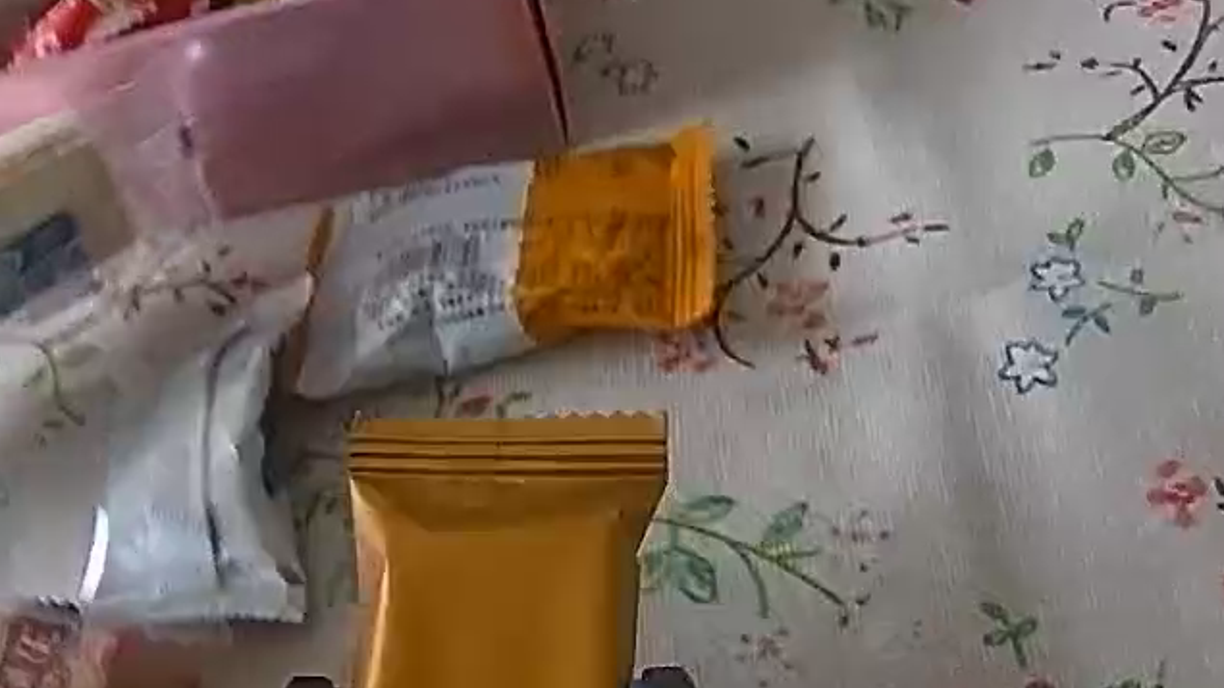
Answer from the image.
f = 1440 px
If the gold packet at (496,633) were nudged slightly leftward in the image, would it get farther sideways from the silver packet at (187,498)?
no

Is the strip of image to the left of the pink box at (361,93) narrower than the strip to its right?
yes

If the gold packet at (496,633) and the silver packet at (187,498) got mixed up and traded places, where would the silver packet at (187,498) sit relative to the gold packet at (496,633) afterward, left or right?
right

